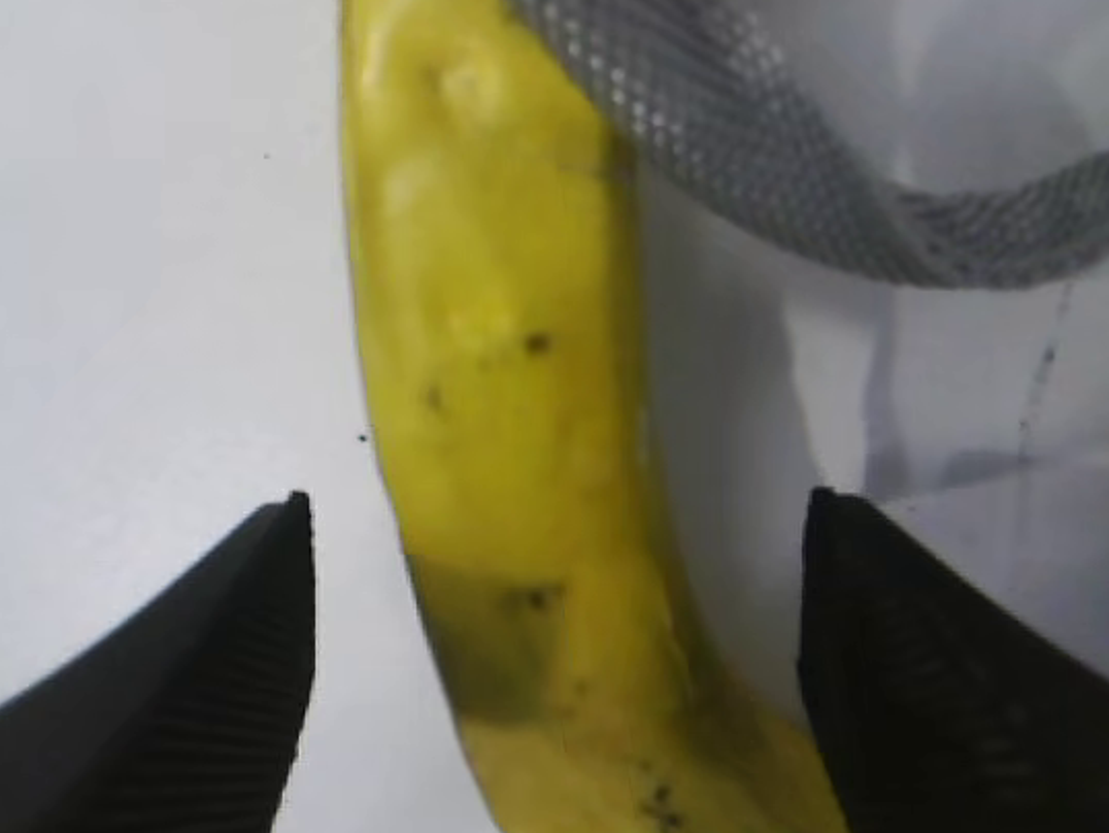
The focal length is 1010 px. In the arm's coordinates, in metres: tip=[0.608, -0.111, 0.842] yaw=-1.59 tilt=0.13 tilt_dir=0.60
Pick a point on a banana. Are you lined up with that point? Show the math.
Banana: pixel (627, 765)
Going straight down, the gripper lands at: (551, 564)
Error right in the picture ≈ 0.008 m
Error up in the picture ≈ -0.016 m
Picture right, in the arm's axes = (cos(yaw), sin(yaw)) = (cos(-1.59), sin(-1.59)) = (-0.019, -1.000)
Picture up, in the arm's axes = (-sin(yaw), cos(yaw)) = (1.000, -0.019)
Move = error right × picture right + error up × picture up = 0.008 × (-0.019, -1.000) + (-0.016) × (1.000, -0.019) = (-0.016, -0.008) m
Target = tip + move = (0.608, -0.111) + (-0.016, -0.008) = (0.592, -0.119) m
Distance to move = √((-0.016)² + (-0.008)²) = 0.018 m
Lined up (within 0.02 m)? 0.018 < 0.02, so yes
